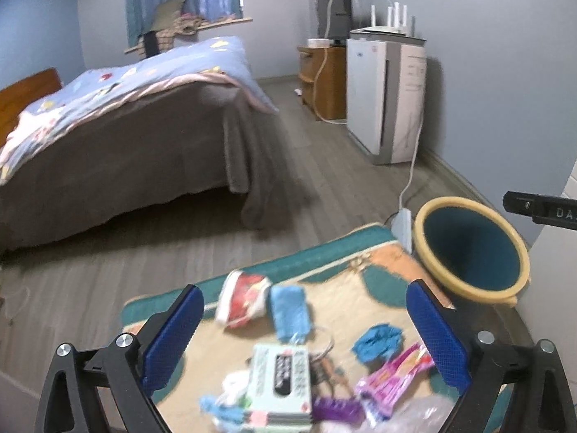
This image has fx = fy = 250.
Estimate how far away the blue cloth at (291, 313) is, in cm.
33.8
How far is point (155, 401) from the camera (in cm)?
23.3
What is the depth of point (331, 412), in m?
0.222
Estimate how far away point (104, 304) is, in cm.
58.7
